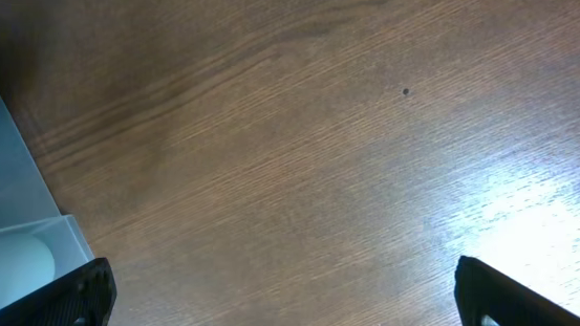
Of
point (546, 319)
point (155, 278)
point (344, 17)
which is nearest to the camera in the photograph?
point (546, 319)

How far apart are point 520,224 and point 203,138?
26.7 centimetres

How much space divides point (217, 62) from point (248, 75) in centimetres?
2.8

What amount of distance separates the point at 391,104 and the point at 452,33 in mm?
72

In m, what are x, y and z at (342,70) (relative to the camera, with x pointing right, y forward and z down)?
(0.042, 0.274, -0.075)

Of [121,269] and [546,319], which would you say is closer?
[546,319]

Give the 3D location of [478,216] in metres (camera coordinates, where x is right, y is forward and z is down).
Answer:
(0.152, 0.281, 0.043)

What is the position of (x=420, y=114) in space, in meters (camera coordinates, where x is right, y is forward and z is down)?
(0.104, 0.275, -0.039)

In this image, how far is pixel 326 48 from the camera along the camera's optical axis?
27.3 cm

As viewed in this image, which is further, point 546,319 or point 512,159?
point 512,159

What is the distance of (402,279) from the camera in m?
0.288

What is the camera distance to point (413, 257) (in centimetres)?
28.6

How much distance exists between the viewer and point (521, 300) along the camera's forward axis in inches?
2.84

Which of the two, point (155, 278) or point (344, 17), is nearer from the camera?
point (344, 17)

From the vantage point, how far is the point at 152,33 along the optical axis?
10.93 inches

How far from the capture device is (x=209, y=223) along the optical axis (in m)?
0.291

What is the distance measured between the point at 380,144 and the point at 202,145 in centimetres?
14.7

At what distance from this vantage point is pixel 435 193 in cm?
28.1

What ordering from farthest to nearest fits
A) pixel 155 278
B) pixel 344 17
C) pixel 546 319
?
pixel 155 278 > pixel 344 17 > pixel 546 319

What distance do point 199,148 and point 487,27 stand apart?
0.249m

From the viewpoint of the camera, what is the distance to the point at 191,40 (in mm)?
277

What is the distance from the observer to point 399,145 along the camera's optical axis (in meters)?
0.278

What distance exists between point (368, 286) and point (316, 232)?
64 millimetres
